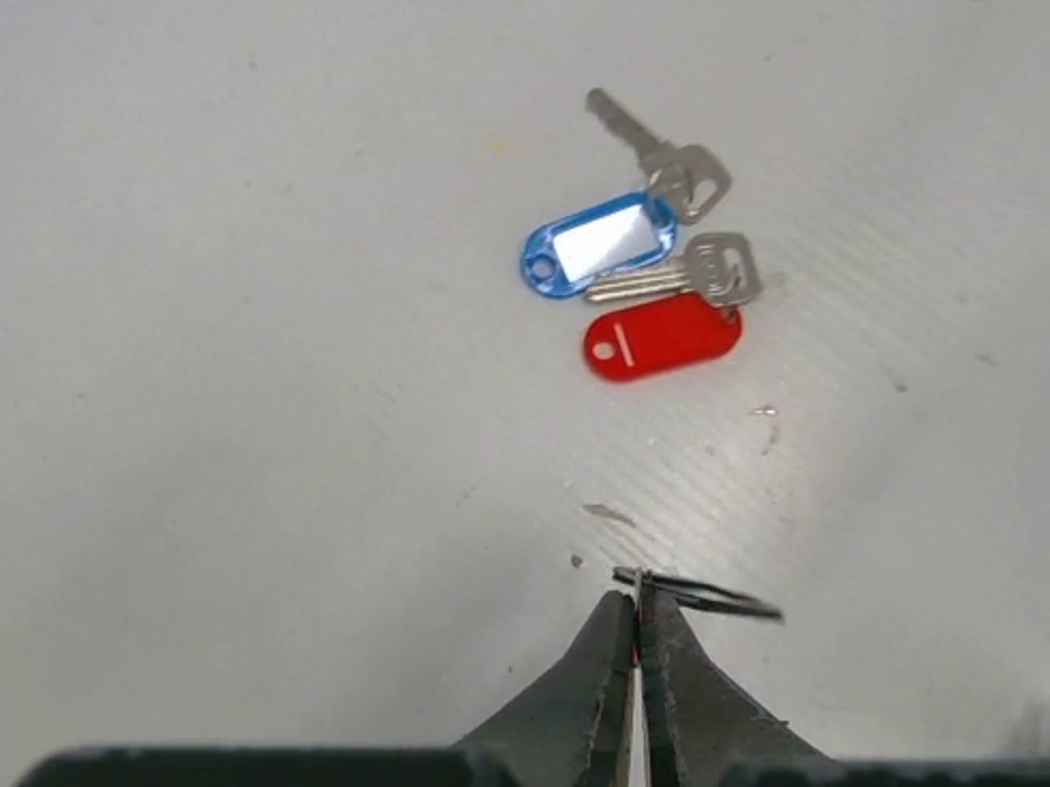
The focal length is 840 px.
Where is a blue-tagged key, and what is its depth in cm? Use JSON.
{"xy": [625, 232], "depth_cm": 25.2}
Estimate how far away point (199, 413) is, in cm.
23.5
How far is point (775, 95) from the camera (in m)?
0.266
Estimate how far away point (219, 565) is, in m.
0.230
